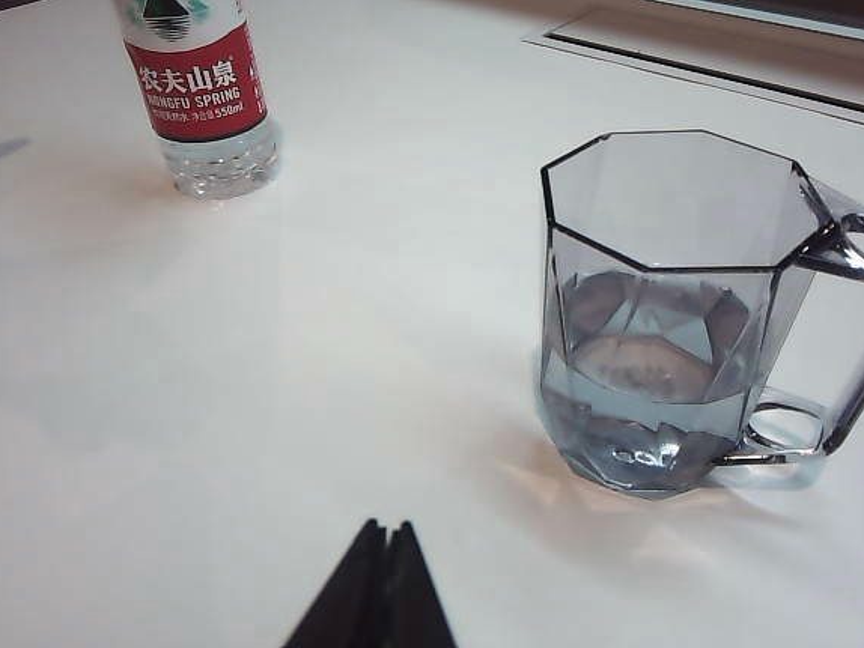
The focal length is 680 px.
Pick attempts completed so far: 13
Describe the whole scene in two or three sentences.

A see-through, many-sided mug holding some clear liquid stands on the right of a white surface. A bottle with a red Nongfu Spring label stands at the upper left, partly out of view. Two dark gripper tips point in from the bottom edge.

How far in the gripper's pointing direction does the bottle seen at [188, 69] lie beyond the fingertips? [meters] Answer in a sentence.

Moving straight along its axis, the tool tip reaches the level of the bottle seen at [188, 69] after 0.295 metres.

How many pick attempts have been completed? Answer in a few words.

13 pick attempts

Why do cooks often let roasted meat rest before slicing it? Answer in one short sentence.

Resting helps the meat keep more of its juices when it is cut.

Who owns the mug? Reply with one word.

Unknown

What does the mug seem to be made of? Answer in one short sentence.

It seems to be made of grey-tinted glass or clear plastic.

